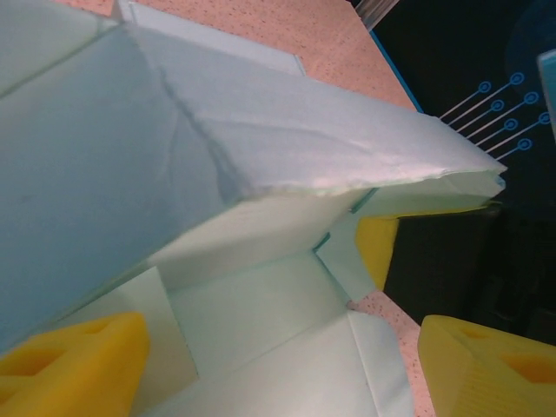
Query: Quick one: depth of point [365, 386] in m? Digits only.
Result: 0.181
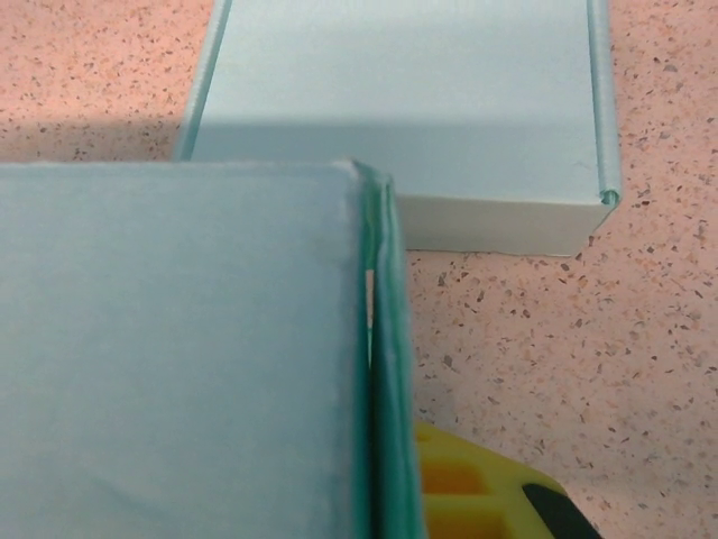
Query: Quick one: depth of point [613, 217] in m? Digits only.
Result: 0.174
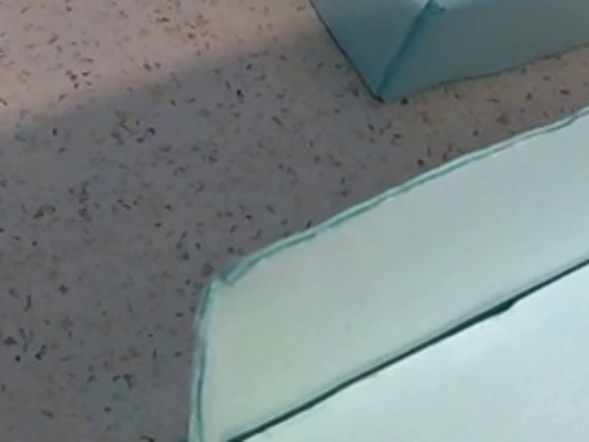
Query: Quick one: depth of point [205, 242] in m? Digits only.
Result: 0.230
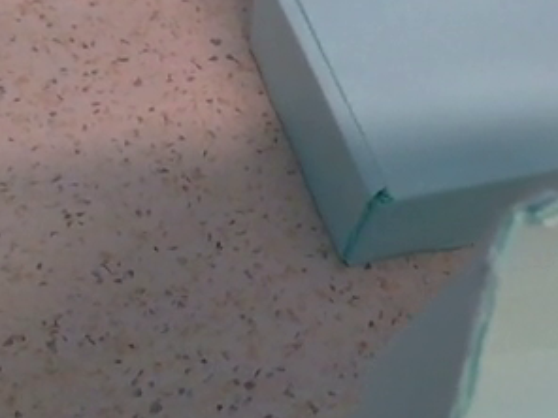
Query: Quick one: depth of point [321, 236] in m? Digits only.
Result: 0.261
